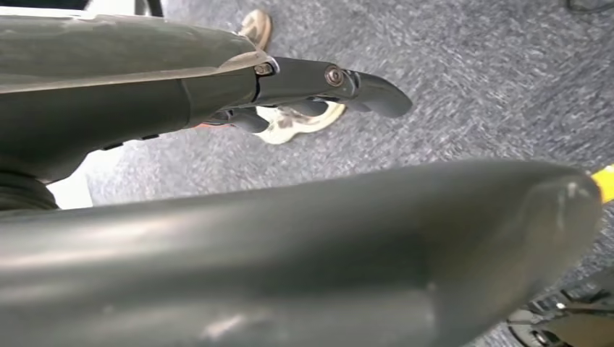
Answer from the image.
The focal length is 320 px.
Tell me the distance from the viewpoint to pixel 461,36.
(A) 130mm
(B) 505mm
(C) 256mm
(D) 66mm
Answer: (B) 505mm
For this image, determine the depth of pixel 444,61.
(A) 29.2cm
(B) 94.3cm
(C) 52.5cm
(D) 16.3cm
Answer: (C) 52.5cm
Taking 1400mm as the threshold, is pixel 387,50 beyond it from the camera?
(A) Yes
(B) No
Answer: (B) No
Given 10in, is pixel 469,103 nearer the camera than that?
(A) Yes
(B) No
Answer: (B) No
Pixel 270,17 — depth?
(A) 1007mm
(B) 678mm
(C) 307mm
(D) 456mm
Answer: (B) 678mm
